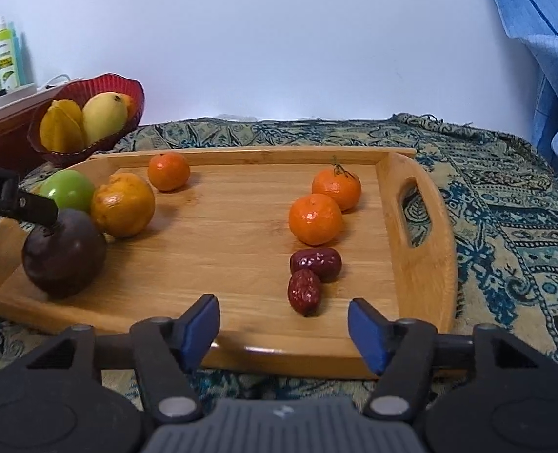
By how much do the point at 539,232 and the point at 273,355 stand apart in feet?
0.841

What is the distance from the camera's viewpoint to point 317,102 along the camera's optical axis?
0.675m

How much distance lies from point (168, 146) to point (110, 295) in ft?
0.986

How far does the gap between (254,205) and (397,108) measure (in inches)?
18.80

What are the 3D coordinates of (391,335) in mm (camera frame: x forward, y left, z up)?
(94, -31, -30)

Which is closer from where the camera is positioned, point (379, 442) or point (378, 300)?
point (379, 442)

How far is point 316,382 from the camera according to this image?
0.172m

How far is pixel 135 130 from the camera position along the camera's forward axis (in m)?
0.502

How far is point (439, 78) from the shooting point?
0.608 metres

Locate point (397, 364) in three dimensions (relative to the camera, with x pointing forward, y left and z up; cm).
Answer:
(7.3, -2.6, -3.0)

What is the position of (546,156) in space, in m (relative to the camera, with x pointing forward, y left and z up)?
(0.571, -0.533, 0.136)

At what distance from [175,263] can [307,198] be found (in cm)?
10.3

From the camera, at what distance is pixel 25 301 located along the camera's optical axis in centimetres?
19.0

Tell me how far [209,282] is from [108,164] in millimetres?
257

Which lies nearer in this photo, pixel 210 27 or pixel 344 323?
pixel 344 323

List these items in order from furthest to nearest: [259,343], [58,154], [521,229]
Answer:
[58,154] > [521,229] > [259,343]

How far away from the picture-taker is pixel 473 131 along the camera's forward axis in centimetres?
48.0

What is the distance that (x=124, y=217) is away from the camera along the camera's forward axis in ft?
0.837

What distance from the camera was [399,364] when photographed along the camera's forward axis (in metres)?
0.073

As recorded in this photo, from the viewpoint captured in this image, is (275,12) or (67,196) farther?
(275,12)

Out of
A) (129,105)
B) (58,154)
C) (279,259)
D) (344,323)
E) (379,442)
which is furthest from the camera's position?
(129,105)

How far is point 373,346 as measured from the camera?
0.099m

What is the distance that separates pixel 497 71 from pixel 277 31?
44.1 cm
